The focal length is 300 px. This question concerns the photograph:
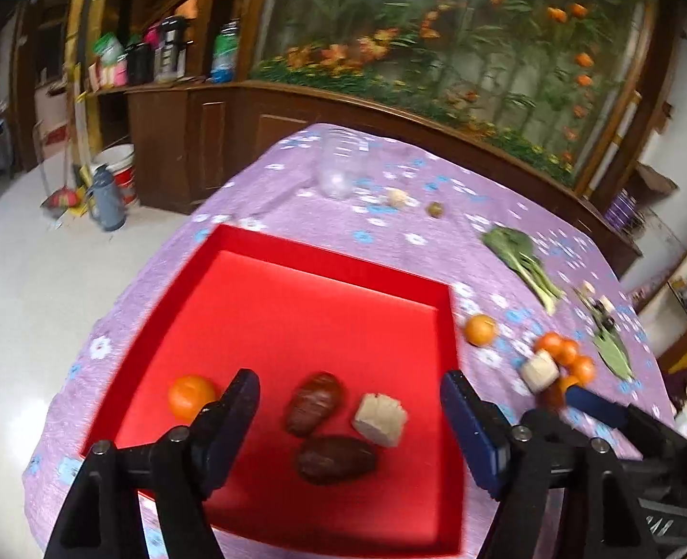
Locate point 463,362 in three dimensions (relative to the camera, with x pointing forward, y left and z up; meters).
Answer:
(0.250, -0.111, -0.076)

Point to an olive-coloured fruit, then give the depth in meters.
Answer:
(434, 208), 0.427 meters

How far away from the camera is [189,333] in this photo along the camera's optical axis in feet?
0.69

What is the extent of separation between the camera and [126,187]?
4.285ft

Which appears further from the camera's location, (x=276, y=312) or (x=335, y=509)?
(x=276, y=312)

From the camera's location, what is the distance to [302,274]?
282mm

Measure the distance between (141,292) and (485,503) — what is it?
1.091ft

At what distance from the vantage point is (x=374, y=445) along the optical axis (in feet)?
0.59

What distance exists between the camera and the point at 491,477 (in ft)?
0.20

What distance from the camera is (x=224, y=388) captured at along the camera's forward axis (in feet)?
0.61

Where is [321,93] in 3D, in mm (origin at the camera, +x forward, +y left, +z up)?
(1094, 98, 806)

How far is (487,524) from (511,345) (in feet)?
0.64

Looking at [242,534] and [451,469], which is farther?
[451,469]

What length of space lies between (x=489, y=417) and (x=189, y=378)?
0.548 feet

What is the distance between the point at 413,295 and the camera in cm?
28.3

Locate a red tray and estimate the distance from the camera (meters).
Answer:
(303, 287), 0.271 meters

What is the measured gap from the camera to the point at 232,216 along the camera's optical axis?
31.5 centimetres

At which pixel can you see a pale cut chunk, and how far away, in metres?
(380, 419), 0.170 metres

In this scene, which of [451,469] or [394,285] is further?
[394,285]

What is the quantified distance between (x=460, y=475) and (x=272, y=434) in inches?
5.01

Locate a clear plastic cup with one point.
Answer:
(337, 172)
